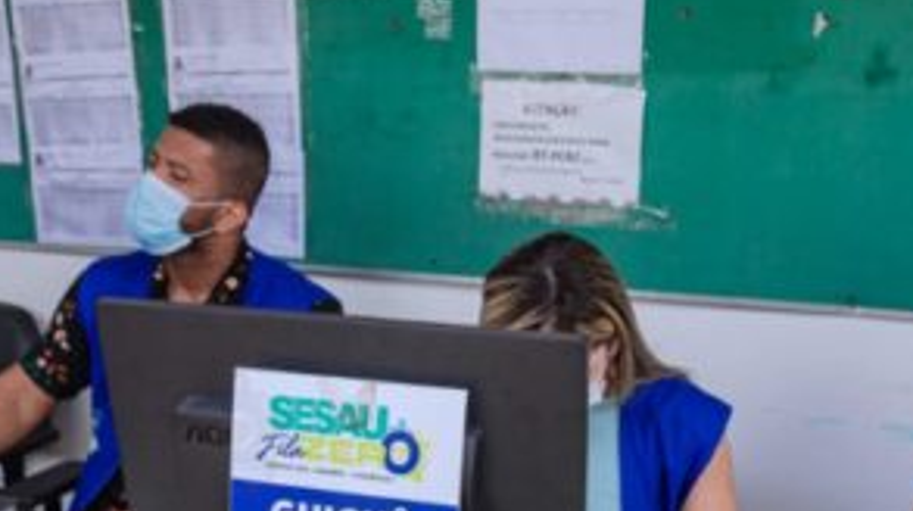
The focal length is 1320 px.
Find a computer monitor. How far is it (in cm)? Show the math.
Location: (381, 350)
Opposite edges: (113, 381), (581, 487)
Apparent size = √((581 - 113)² + (487 - 381)²) = 480 px
Actual size ≈ 41.1 cm
Distance from the camera = focal length × actual size / apparent size = 1320 × 41.1 / 480 = 113.0 cm
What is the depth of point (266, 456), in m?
1.119
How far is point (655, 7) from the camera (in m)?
2.047
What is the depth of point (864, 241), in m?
2.050
